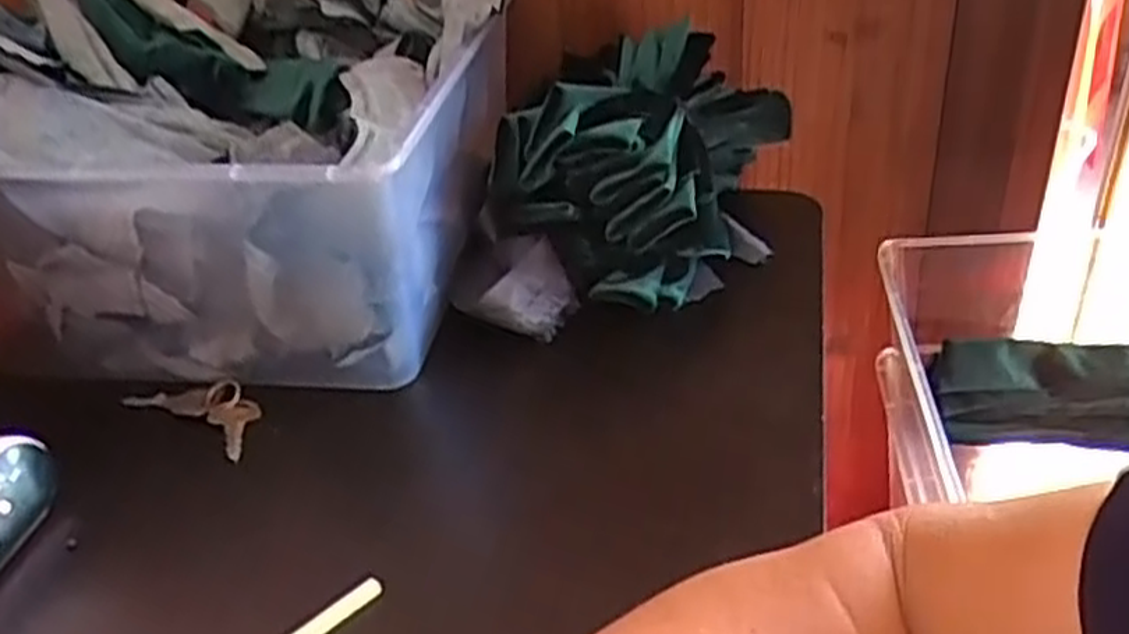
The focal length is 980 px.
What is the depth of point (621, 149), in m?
0.574
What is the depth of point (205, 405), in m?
0.521
